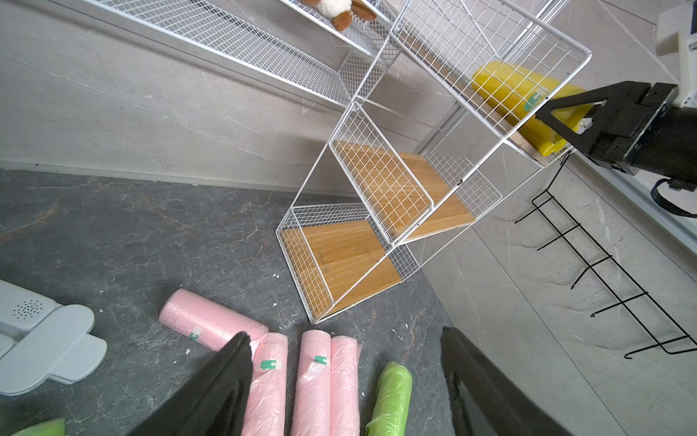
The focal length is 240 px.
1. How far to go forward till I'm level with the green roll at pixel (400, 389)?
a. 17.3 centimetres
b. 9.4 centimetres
a
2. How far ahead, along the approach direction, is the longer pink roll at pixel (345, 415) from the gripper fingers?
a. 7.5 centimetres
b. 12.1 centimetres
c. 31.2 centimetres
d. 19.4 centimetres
b
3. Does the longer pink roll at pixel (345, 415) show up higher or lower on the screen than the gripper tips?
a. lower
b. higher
a
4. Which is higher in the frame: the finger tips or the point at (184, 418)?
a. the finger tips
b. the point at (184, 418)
a
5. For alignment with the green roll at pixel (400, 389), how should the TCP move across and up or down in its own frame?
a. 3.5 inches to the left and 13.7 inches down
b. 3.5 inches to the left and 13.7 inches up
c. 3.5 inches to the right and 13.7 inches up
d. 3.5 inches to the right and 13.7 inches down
d
